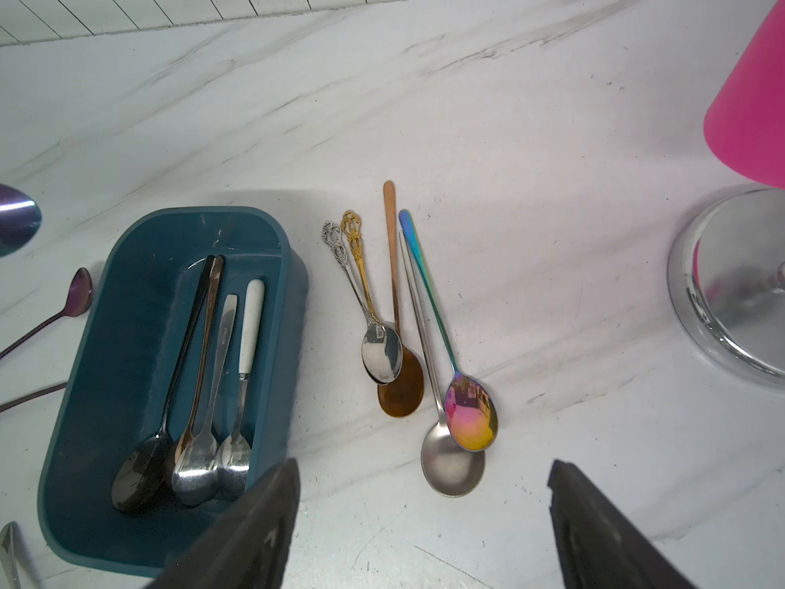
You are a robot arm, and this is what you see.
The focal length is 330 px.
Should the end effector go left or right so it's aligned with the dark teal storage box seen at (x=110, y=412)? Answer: Left.
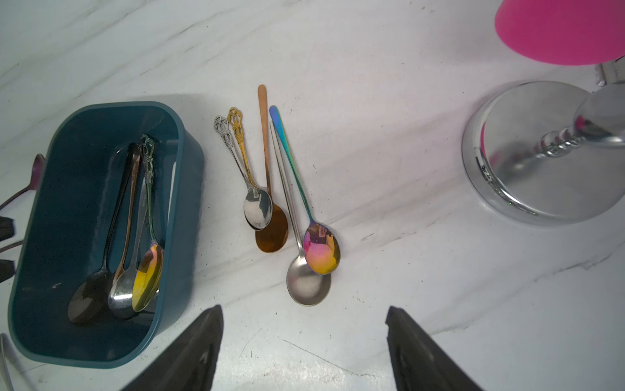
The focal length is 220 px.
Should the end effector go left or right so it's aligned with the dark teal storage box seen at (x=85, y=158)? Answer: Left.
